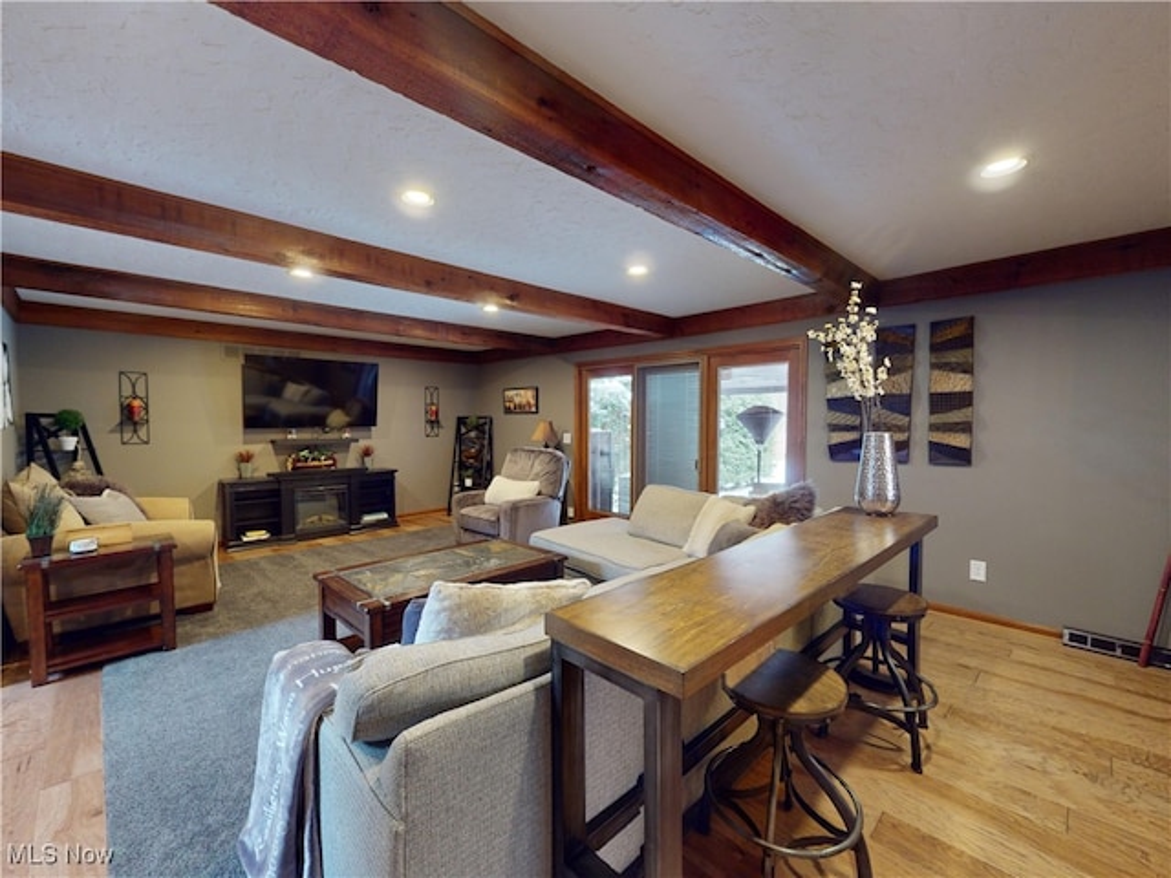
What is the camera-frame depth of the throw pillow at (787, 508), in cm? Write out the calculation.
Opposite edges: (749, 522), (816, 497)
Actual size across the line of sight: about 39.3 cm
Size in the image = sqrt((816 - 749)^2 + (522 - 497)^2) = 72 px
Focal length: about 500 px
Depth = focal length * actual size / size in the image = 500 * 39.3 / 72 = 272.9 cm
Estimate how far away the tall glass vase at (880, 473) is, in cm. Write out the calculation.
Opposite edges: (877, 431), (877, 515)
Actual size across the line of sight: about 39.4 cm
Size in the image = 515 - 431 = 84 px
Depth = focal length * actual size / size in the image = 500 * 39.4 / 84 = 234.5 cm
